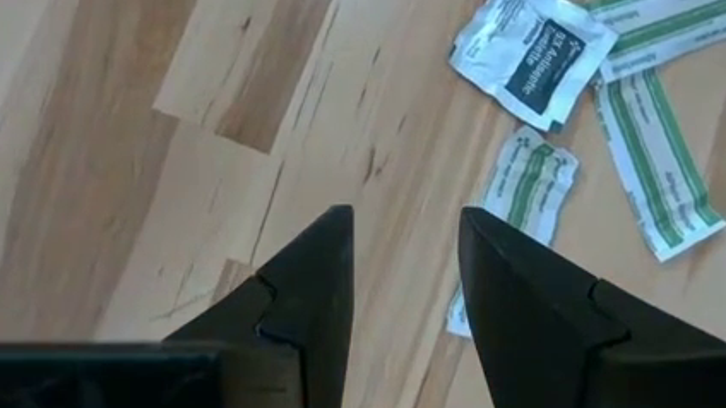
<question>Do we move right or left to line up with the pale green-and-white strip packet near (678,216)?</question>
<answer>right</answer>
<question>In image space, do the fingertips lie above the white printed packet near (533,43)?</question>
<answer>no</answer>
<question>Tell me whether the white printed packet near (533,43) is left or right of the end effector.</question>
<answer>right</answer>
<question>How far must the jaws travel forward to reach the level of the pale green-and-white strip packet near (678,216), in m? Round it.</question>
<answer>approx. 0.12 m</answer>
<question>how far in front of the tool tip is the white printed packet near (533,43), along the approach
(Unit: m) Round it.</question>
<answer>approx. 0.13 m</answer>
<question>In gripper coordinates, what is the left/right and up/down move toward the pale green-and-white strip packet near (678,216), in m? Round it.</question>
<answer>0.13 m to the right and 0.06 m down</answer>
